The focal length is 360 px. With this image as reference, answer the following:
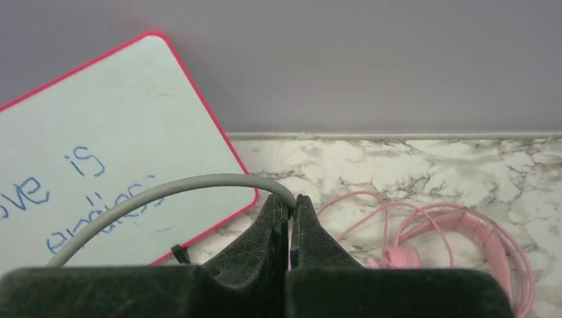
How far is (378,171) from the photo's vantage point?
605mm

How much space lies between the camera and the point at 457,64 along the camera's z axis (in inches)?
19.33

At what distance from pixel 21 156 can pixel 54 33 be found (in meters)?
0.189

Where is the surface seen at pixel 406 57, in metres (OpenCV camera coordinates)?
(0.177, -0.143, 0.494)

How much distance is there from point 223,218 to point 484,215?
1.330 ft

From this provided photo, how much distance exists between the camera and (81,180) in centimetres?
53.2

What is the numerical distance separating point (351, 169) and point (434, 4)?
292 mm

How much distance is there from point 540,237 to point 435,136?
223 mm

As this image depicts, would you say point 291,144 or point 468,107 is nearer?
point 468,107

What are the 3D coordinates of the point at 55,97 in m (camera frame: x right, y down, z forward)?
(-0.305, -0.084, 0.505)

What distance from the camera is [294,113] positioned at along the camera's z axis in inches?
25.26

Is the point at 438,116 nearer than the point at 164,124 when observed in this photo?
No

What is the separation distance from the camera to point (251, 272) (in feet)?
0.238

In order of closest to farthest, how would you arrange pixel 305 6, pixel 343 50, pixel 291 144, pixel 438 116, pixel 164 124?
pixel 305 6, pixel 343 50, pixel 164 124, pixel 438 116, pixel 291 144

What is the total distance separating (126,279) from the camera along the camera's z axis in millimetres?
34

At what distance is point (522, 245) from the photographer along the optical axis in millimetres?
495

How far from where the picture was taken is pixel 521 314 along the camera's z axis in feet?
1.401

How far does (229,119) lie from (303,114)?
0.145 metres

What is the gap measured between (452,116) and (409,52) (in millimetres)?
169

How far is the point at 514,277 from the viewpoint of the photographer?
475mm

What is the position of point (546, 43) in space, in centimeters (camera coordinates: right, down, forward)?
(34.5, -15.1, 43.9)

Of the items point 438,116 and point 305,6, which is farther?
point 438,116

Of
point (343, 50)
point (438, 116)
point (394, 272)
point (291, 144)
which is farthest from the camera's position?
point (291, 144)
